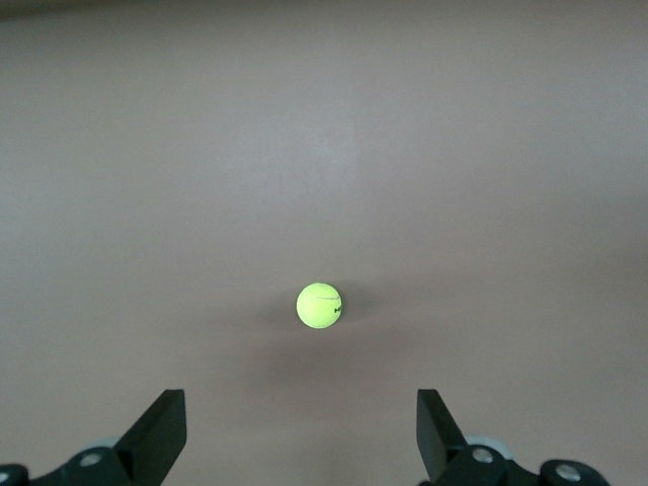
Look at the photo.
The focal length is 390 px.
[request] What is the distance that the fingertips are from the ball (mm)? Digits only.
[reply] 389
